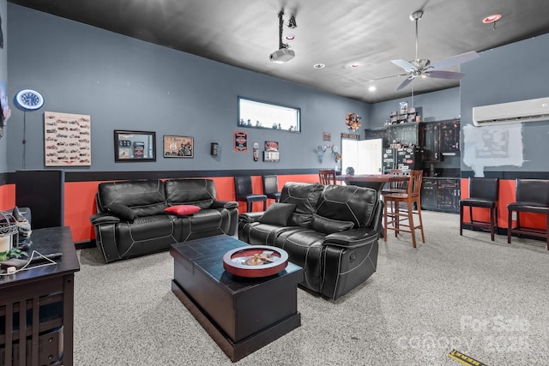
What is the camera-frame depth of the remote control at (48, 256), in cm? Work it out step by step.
Edge pixels: (31, 260), (62, 256)
Physical span across the view ≈ 15.6 cm
Apparent span = √((62 − 31)² + (260 − 256)²) = 31 px
Focal length ≈ 270 px
Depth = focal length × physical span ÷ apparent span = 270 × 15.6 ÷ 31 = 135.9 cm
